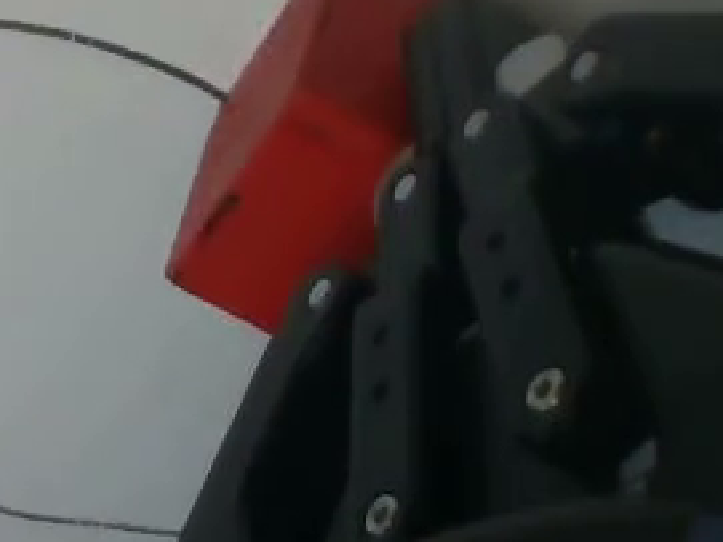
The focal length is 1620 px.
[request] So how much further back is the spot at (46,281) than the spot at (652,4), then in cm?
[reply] 6.8
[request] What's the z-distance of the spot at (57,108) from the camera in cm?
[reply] 32.2
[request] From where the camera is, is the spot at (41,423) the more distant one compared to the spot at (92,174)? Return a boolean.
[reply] true
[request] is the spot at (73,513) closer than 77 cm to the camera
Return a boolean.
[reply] true
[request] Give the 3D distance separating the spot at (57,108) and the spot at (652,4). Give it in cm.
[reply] 11.8
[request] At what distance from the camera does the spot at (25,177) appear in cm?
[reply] 33.6
